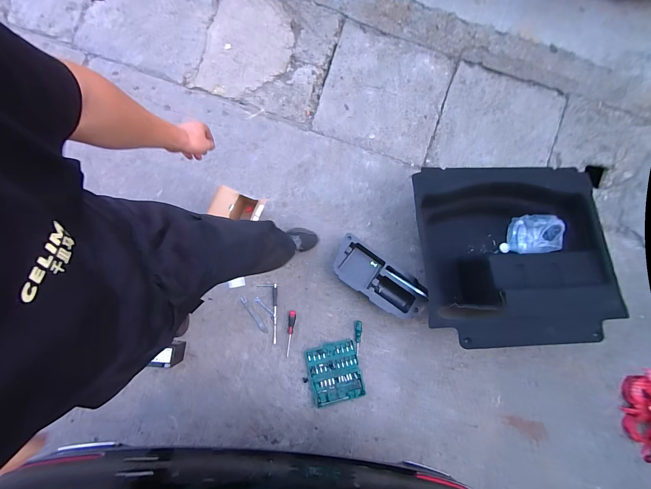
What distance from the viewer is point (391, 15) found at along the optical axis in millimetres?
1497

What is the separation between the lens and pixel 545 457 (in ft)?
4.000

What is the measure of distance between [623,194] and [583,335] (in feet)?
2.878

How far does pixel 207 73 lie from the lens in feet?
4.787

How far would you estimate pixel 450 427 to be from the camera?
1.248m

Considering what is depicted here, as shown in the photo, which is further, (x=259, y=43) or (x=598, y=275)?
(x=259, y=43)

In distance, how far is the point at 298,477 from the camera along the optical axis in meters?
0.788

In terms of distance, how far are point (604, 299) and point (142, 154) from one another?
2.052 meters

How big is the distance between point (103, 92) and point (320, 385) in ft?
4.060

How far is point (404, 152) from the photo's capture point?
1489 millimetres

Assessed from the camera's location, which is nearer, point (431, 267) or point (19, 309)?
point (19, 309)

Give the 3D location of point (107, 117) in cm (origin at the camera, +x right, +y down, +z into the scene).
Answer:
(-29.9, -17.5, 38.9)

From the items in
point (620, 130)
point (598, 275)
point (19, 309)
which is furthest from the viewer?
point (620, 130)

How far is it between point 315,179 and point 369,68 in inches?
26.35

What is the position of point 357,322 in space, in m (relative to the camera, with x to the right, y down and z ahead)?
(0.150, 0.365, 1.326)

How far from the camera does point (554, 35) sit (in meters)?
1.459

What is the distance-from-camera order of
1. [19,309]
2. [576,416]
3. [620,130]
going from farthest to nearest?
[620,130] > [576,416] > [19,309]

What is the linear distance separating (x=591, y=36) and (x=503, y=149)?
0.722 metres

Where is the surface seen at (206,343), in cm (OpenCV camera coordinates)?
(-53.6, 44.6, 127.5)

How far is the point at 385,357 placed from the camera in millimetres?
1314

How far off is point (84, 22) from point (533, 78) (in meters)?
2.318

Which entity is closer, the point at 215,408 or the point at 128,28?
the point at 215,408

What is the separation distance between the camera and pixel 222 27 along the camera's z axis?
1.469 meters
